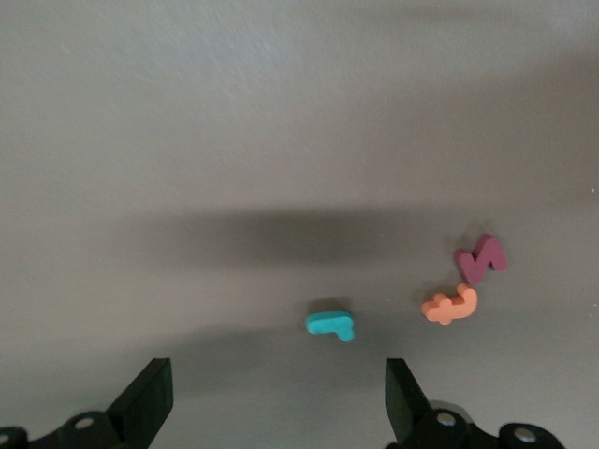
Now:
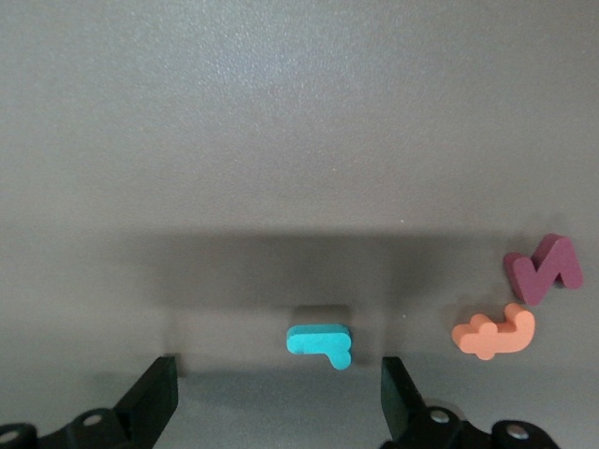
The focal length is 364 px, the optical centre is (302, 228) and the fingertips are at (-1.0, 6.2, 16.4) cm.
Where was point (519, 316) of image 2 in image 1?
[466, 292]
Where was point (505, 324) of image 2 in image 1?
[457, 298]
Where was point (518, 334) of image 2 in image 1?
[466, 305]
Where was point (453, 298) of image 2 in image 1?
[421, 284]
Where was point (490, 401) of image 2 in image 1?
[451, 353]
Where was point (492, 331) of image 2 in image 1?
[448, 304]
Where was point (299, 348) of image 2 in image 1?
[316, 330]
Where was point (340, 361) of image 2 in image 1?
[345, 336]
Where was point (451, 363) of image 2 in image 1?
[422, 329]
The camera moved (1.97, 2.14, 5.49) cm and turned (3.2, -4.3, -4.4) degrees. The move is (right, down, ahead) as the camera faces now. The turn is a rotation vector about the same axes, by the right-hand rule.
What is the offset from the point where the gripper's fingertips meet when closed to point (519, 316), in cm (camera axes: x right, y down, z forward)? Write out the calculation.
Match in image 1: (466, 292)
Lens distortion: small
Corrected for the turn = (466, 292) rotated by (-3.2, 4.3, 4.4) degrees = (496, 330)
Parallax in x = 496 - 519 = -23 px
Pixels from centre = 496 - 302 = 194 px
Depth = (focal length * move right - pixels from centre * move ahead) / parallax = (364 * 1.97 - 194 * 5.49) / (-23) = (717.08 - 1065.06) / (-23) = -347.98 / (-23) = 15.1 cm
Right of the camera = (x - centre x) * depth / focal length = (519 - 302) * 15.1 / 364 = 9.0 cm
Down from the camera = (y - centre y) * depth / focal length = (316 - 228) * 15.1 / 364 = 3.7 cm
From the fingertips = (right, down, depth) - fingertips = (9.0, 3.7, 15.1) - (-1.0, 6.2, 16.4) = (10.0, -2.5, -1.3) cm
Between the fingers? no
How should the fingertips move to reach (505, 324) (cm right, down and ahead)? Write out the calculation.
Match in image 1: (457, 298)
Lens distortion: small
Corrected for the turn = (457, 298) rotated by (-3.2, 4.3, 4.4) degrees = (486, 336)
Parallax in x = 486 - 505 = -19 px
Pixels from centre = 486 - 302 = 184 px
Depth = (focal length * move right - pixels from centre * move ahead) / parallax = (364 * 1.97 - 184 * 5.49) / (-19) = (717.08 - 1010.16) / (-19) = -293.08 / (-19) = 15.4 cm
Right of the camera = (x - centre x) * depth / focal length = (505 - 302) * 15.4 / 364 = 8.6 cm
Down from the camera = (y - centre y) * depth / focal length = (324 - 228) * 15.4 / 364 = 4.1 cm
From the fingertips = (right, down, depth) - fingertips = (8.6, 4.1, 15.4) - (-1.0, 6.2, 16.4) = (9.6, -2.1, -1.0) cm
Between the fingers? no
